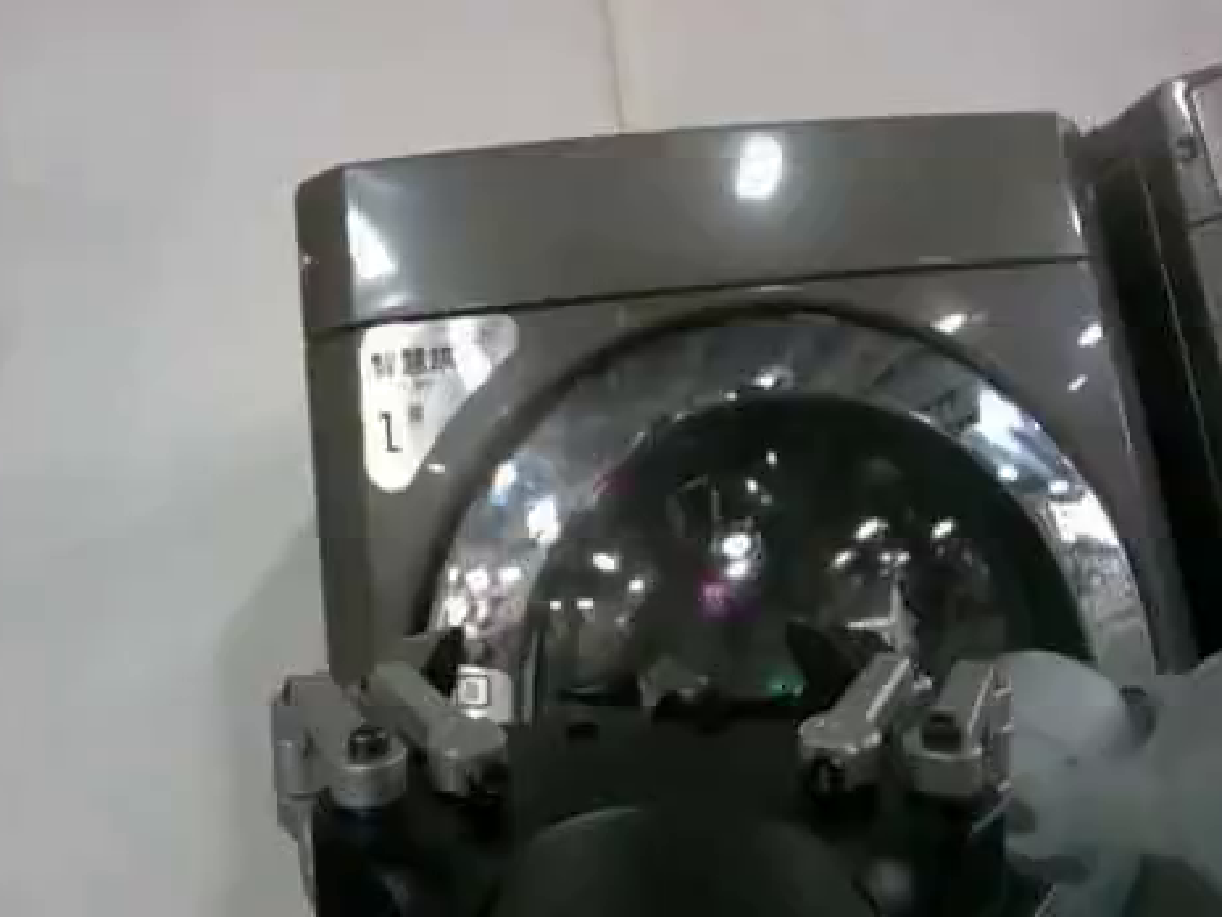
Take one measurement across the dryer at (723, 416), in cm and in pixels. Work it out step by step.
True span ≈ 64.5 cm
Endpoints: (315, 444), (1122, 390)
Span in the image = sqrt((1122 - 315)^2 + (444 - 390)^2) = 809 px
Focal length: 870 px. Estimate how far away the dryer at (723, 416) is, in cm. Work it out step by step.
Distance = focal length * true span / span in the image = 870 * 64.5 / 809 = 69.4 cm
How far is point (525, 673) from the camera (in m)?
0.599
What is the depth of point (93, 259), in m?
1.391
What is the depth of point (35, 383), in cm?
134.1
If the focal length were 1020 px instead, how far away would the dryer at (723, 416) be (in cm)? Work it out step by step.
Distance = focal length * true span / span in the image = 1020 * 64.5 / 809 = 81.3 cm
